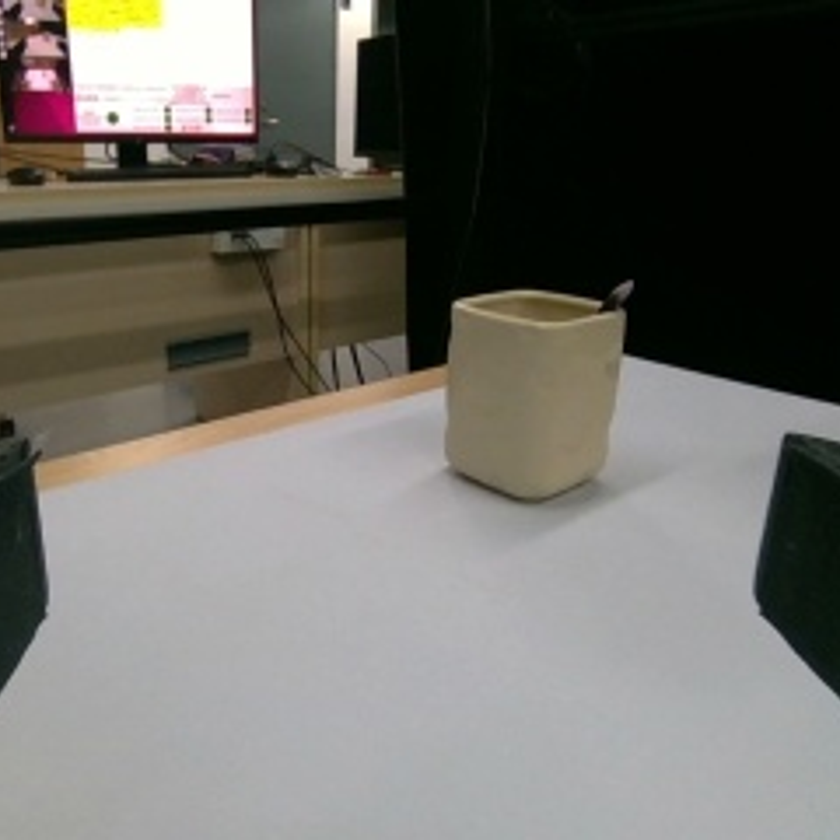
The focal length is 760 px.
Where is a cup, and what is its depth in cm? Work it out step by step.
Pixel: (533, 341)
Endpoints: (449, 387), (613, 402)
Size in the image = √((613 - 449)² + (402 - 387)²) = 165 px
Physical size ≈ 9.5 cm
Depth = focal length × physical size / size in the image = 760 × 9.5 / 165 = 43.8 cm
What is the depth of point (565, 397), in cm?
42.1
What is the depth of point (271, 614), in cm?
34.3
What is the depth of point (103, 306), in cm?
154.5
